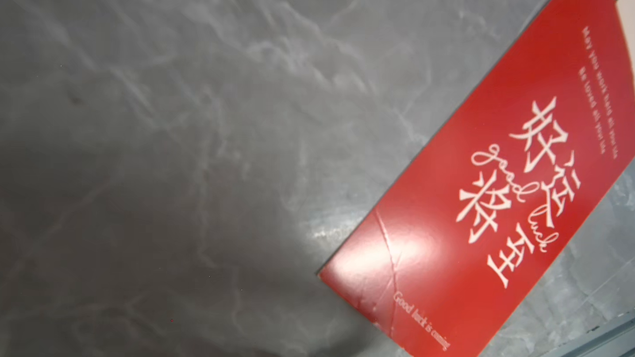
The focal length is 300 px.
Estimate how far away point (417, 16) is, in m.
0.082
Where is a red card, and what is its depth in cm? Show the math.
Position in the image: (437, 266)
Edges: (384, 331), (625, 45)
Size in the image = √((625 - 384)² + (331 - 45)²) = 374 px
Real size ≈ 14.4 cm
Distance = focal length × real size / size in the image = 300 × 14.4 / 374 = 11.6 cm
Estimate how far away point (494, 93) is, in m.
0.100
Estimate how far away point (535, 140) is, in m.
0.113
